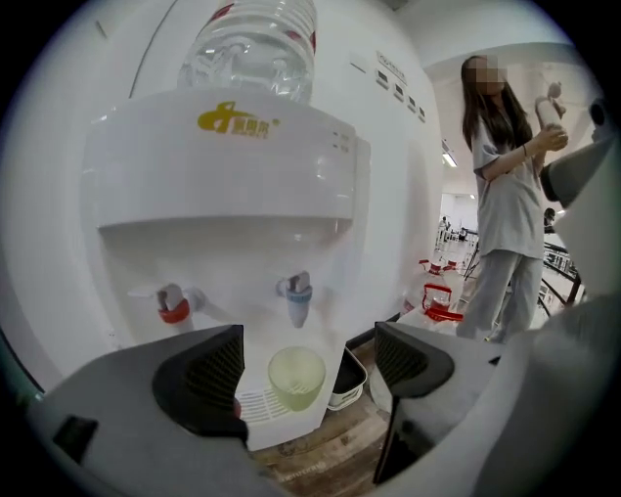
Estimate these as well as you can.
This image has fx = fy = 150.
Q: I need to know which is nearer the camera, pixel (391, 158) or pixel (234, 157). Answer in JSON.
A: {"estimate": "pixel (234, 157)"}
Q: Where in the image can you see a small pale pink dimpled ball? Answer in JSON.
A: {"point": null}
